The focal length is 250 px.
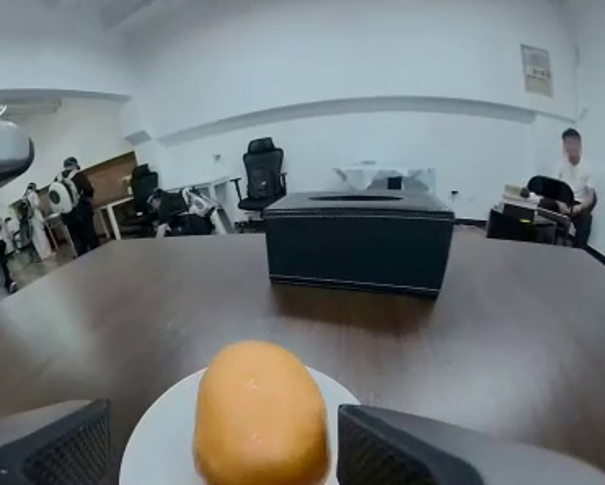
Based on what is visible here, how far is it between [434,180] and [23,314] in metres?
2.908

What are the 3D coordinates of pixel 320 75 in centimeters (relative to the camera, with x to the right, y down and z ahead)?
(31.6, -201.0, 293.1)

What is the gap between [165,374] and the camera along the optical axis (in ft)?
0.614

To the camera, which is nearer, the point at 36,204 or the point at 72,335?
the point at 72,335

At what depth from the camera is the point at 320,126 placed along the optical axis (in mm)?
3180

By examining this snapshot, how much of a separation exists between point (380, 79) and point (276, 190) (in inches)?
73.00

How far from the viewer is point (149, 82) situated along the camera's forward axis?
118.43 inches

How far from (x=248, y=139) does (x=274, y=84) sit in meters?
0.787

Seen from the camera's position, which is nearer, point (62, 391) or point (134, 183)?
point (62, 391)

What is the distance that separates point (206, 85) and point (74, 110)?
2809 mm

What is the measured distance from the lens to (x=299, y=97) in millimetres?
3049

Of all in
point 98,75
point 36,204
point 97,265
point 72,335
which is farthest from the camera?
point 36,204

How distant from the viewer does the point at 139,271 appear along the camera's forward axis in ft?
1.341

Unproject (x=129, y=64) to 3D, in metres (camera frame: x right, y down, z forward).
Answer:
(-2.286, -2.824, 2.809)

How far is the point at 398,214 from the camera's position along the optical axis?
288mm

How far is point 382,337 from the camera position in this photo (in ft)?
0.803

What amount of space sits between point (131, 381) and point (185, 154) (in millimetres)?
3879

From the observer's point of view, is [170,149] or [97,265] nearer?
[97,265]

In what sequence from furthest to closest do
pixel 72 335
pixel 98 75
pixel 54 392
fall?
pixel 98 75, pixel 72 335, pixel 54 392

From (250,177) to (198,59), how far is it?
5.960 ft

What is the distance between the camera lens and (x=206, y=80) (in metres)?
3.010

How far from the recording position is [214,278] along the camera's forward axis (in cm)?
37.2

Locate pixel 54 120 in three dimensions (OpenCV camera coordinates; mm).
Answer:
(-4591, -2797, 3222)
